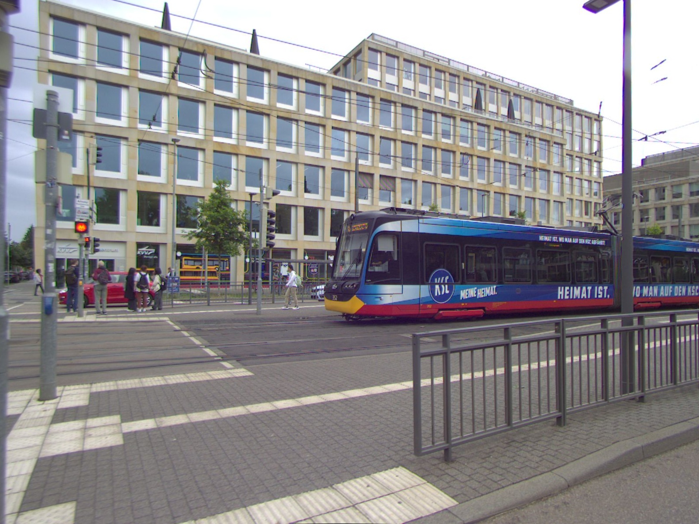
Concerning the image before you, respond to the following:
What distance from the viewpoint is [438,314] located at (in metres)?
13.8

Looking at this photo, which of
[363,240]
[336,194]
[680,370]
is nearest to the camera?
[680,370]

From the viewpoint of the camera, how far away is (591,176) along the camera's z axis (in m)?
80.1

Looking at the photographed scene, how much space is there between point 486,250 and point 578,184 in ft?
234

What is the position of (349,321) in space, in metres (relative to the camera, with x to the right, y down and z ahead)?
(0.00, 1.75, 13.24)

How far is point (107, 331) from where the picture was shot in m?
10.4

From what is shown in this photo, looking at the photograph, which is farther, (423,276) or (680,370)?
(423,276)

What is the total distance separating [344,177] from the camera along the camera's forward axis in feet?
136

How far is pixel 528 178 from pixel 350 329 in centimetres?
5059

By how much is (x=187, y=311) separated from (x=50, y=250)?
21.0 meters

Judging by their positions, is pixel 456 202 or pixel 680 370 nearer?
pixel 680 370

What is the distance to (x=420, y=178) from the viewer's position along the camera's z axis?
4588cm

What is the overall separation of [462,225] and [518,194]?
43449mm

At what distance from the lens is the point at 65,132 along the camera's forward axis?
518 centimetres

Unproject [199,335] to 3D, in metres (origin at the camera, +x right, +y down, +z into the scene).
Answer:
(-3.48, 1.64, 9.91)

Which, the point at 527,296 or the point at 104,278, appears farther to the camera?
the point at 527,296

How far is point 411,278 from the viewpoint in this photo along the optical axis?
43.1ft

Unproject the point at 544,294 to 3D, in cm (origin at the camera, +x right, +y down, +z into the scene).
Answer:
(731, 117, 1629)

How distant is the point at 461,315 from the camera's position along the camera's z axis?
47.2 feet

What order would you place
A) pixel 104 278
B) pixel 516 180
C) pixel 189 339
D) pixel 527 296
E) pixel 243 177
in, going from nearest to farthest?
pixel 189 339
pixel 104 278
pixel 527 296
pixel 243 177
pixel 516 180

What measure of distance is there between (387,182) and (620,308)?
130 feet

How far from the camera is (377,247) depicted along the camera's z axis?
49.8 feet

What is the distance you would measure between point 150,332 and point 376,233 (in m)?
6.62
